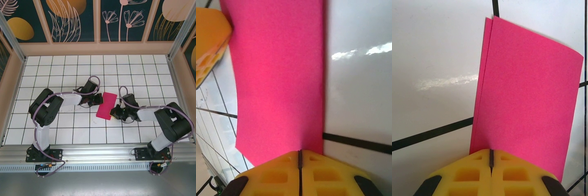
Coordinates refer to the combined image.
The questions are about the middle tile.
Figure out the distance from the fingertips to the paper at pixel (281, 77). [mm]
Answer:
48 millimeters
